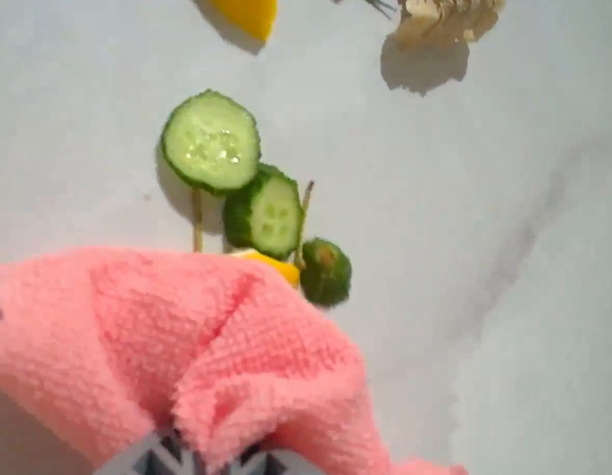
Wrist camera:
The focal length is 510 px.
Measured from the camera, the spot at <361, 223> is 18 centimeters away.
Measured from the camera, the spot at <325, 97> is 18 centimeters away.
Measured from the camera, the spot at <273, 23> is 17 centimeters away.
